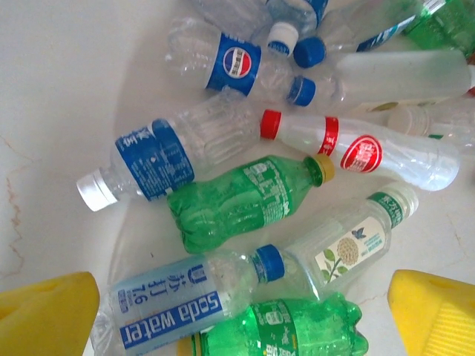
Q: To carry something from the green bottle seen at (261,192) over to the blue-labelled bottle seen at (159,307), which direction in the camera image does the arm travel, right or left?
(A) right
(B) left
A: B
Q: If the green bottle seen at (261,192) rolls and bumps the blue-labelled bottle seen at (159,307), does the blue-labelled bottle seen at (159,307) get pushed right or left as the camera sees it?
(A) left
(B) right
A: A
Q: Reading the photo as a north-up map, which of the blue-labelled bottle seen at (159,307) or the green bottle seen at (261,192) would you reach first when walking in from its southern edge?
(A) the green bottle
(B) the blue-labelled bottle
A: B
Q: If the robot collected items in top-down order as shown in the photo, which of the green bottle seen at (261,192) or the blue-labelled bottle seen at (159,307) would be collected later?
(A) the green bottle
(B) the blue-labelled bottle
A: B
